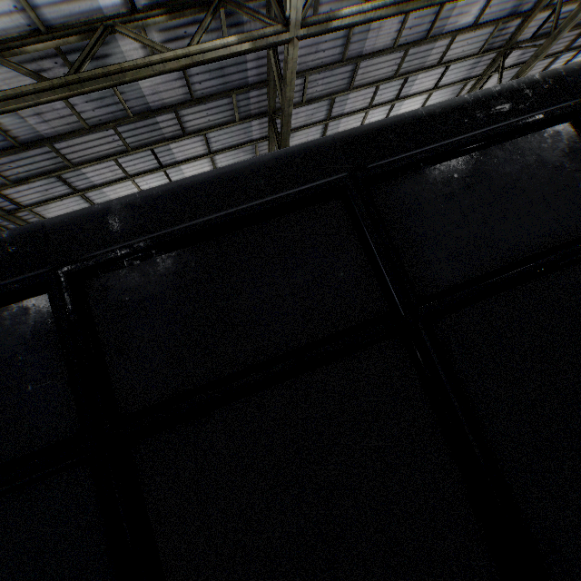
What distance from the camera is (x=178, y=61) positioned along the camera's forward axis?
4.64 m

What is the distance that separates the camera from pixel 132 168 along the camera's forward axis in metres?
8.03

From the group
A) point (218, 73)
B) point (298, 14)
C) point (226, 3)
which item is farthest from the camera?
point (218, 73)

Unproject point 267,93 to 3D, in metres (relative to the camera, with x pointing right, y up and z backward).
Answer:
(-0.58, 4.97, -7.34)

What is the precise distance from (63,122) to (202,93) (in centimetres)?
299

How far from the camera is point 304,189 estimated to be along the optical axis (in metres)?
2.01

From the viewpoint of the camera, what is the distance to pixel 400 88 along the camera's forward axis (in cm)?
892

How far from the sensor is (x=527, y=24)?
26.7 ft

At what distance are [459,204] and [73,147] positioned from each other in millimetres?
8260

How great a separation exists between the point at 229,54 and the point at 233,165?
4.23 metres

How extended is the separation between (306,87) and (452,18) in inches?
156

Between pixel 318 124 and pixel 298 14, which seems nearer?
pixel 298 14

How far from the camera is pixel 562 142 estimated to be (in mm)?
2281

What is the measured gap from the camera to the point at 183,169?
8.84 meters

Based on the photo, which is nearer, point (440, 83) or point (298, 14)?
point (298, 14)

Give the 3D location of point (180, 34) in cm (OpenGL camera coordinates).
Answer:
(-204, 472, -537)

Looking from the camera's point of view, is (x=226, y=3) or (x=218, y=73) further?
(x=218, y=73)

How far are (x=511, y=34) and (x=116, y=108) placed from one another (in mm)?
11080

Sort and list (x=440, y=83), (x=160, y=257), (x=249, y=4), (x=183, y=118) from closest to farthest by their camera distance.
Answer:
(x=160, y=257)
(x=249, y=4)
(x=183, y=118)
(x=440, y=83)

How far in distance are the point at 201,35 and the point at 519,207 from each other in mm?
5505

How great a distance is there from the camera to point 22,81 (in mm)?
5145

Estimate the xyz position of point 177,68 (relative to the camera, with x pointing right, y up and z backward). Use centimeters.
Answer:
(-185, 363, -475)

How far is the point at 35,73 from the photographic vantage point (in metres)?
4.43
